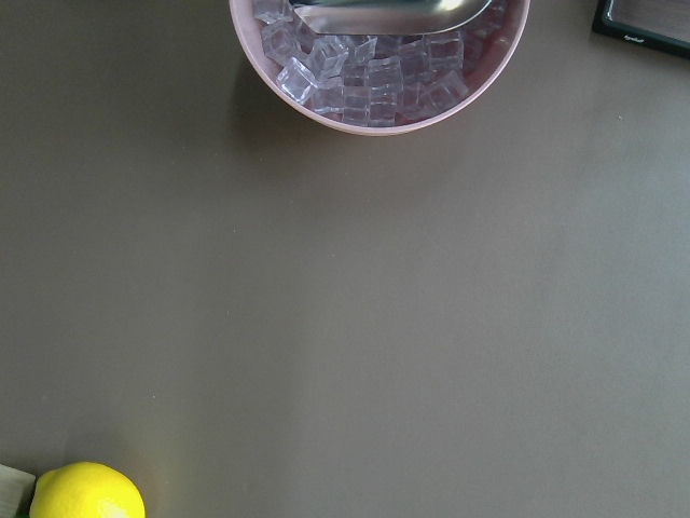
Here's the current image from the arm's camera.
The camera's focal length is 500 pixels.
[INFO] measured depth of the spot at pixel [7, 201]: 16.9 inches.
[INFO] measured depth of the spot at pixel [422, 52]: 14.5 inches.
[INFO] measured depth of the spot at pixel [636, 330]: 16.6 inches.
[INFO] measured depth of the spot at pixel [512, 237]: 16.7 inches.
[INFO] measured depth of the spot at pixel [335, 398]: 16.7 inches.
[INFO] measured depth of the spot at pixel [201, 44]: 16.9 inches.
